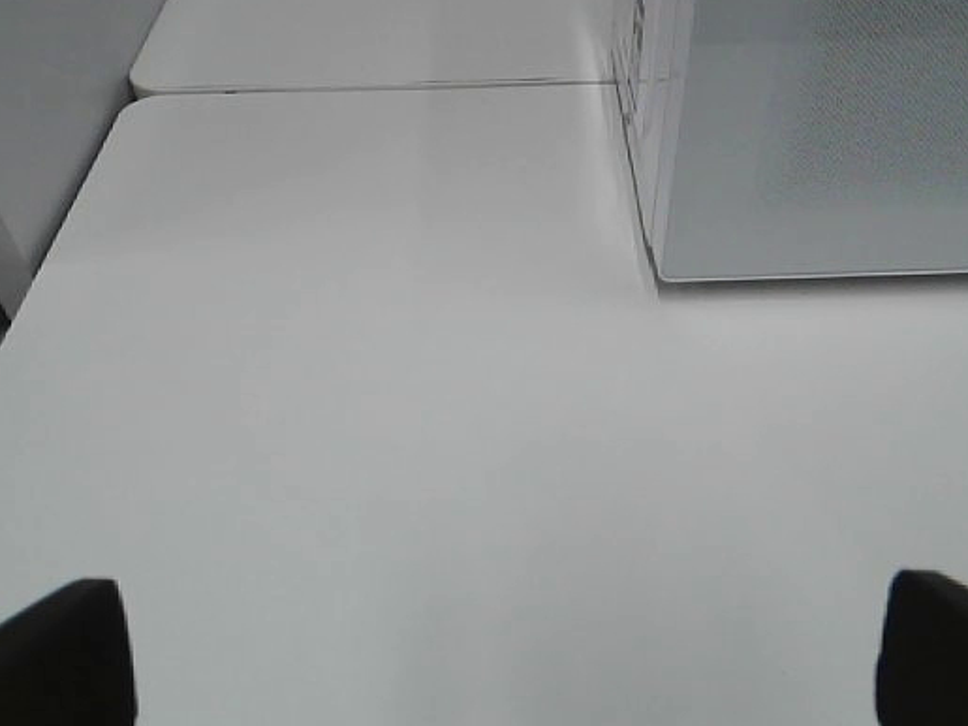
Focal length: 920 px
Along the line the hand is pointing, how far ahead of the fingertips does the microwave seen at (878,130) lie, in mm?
347 millimeters.
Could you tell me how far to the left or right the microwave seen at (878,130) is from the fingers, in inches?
Right by 7 inches.
